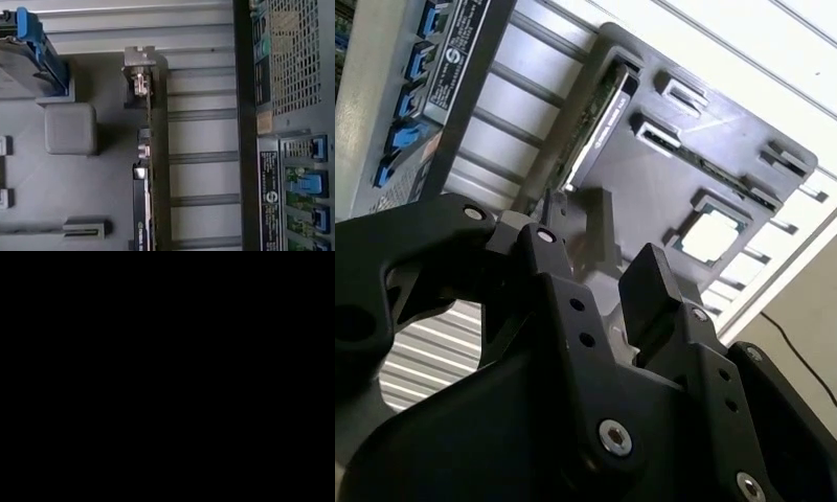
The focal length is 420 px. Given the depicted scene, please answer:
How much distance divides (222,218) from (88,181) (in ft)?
0.417

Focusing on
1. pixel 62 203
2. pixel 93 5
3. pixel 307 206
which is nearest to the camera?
pixel 307 206

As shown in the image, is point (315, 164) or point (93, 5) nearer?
point (315, 164)

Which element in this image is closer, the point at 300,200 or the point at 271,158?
the point at 300,200

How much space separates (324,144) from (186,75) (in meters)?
0.174

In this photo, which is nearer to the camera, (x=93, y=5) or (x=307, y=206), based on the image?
(x=307, y=206)

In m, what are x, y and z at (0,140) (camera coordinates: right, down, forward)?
(-0.146, 0.013, 0.353)

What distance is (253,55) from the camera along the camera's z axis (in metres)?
0.370

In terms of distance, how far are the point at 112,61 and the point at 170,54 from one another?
0.053 m

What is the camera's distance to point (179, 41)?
39.0 cm

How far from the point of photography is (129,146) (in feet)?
1.219

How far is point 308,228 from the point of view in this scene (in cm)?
30.5

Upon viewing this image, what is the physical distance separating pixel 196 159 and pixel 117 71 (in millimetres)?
107

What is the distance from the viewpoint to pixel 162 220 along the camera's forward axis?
365 mm

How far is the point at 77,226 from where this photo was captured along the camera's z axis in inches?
13.37

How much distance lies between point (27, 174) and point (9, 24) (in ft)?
0.572

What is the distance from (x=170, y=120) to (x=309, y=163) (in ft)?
0.496

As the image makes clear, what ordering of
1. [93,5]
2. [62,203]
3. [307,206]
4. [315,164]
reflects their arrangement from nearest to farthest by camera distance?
[315,164], [307,206], [62,203], [93,5]

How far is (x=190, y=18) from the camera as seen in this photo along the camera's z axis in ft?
1.286

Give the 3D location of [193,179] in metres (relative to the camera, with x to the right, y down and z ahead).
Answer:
(0.023, 0.050, 0.380)

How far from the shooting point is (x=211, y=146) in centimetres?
38.4

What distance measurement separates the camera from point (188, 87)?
0.387 meters

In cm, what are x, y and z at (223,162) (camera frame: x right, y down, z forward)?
(5.1, 3.5, 38.3)
